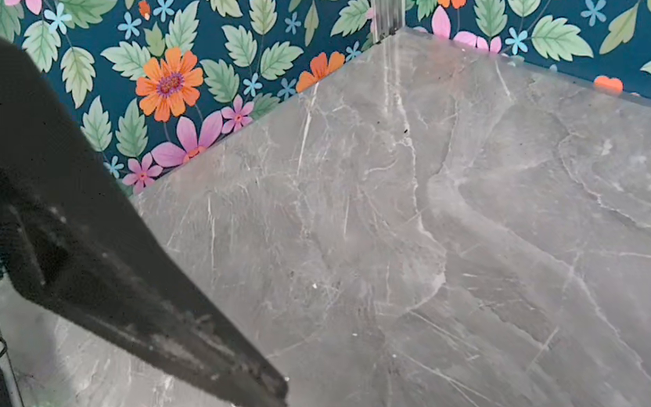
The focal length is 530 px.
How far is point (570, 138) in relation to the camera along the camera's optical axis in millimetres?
643

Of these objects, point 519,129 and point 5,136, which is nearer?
point 5,136

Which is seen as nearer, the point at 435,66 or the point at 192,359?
the point at 192,359

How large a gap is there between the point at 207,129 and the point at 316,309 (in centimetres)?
41.1

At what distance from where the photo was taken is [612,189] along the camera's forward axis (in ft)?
1.896

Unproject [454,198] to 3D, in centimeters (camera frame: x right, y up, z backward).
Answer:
(12.6, 0.1, -59.9)

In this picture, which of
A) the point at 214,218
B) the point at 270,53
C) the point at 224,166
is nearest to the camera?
the point at 214,218

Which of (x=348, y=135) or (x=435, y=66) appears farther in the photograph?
(x=435, y=66)

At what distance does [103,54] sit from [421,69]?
432 mm

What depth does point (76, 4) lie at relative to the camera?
2.083 ft

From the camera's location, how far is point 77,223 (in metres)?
0.083

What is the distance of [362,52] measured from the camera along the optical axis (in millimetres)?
957

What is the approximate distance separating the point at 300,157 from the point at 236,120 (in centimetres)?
20.2

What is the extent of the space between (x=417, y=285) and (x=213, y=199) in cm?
27.6

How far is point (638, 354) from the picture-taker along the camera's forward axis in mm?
444

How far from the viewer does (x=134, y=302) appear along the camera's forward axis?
0.088 metres

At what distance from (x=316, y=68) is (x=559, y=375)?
61.2 centimetres

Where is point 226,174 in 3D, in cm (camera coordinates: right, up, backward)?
(-13.1, 3.4, -69.2)

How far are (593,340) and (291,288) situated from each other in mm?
249

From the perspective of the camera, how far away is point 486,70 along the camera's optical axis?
771mm

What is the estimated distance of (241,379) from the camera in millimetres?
93

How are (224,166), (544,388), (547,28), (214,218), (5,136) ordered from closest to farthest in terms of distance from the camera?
(5,136), (544,388), (214,218), (224,166), (547,28)

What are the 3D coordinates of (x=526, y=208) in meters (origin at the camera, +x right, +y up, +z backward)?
(0.186, -0.010, -0.573)
